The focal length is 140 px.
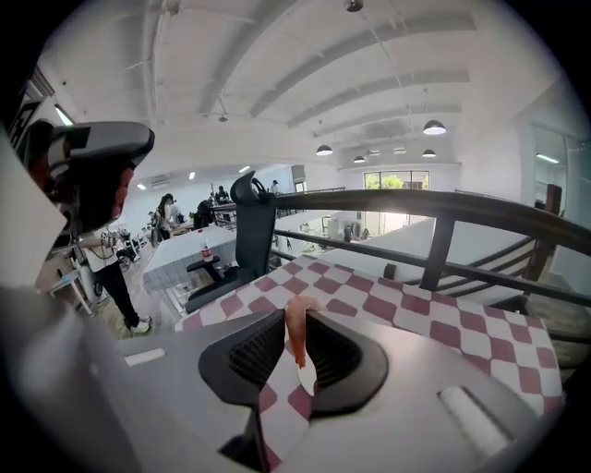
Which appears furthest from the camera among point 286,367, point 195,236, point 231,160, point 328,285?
point 231,160

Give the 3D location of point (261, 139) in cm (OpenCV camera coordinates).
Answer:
(-109.5, -329.9, 392.8)

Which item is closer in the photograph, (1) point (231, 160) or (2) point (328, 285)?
(2) point (328, 285)

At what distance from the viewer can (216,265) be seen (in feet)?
3.22

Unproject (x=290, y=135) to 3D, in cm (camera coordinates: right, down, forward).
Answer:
(-18.2, -383.0, 442.1)

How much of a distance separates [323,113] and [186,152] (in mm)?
4211

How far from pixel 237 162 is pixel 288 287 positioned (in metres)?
4.51

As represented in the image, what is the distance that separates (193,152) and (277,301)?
4541mm

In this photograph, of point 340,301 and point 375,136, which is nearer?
point 340,301

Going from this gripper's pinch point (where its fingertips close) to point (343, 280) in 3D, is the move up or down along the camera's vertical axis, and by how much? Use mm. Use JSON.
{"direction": "down", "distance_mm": 82}

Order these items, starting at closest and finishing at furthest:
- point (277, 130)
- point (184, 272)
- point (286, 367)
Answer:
point (286, 367) < point (184, 272) < point (277, 130)

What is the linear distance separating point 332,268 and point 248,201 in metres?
0.53

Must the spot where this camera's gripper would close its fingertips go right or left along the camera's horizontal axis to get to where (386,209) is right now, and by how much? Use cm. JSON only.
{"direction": "right", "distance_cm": 30.4}

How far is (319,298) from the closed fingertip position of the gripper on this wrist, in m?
0.31

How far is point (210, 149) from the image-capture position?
318.8 centimetres

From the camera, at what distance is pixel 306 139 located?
4.81 m

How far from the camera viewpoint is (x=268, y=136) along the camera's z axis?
400.5 cm

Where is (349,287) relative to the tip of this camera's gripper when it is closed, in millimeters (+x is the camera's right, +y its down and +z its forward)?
(176, 96, 302)

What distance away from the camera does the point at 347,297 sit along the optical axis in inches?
14.75

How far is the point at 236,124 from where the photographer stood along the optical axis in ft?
10.94

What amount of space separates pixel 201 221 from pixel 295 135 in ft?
15.24

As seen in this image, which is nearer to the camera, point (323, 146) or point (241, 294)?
point (241, 294)

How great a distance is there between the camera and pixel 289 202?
72.0cm

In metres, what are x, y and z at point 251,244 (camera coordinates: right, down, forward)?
(-0.245, 0.024, 0.763)

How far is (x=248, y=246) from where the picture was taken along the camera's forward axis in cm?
79.2

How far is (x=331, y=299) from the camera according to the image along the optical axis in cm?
37.6

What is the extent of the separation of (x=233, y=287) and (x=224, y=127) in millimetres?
4756
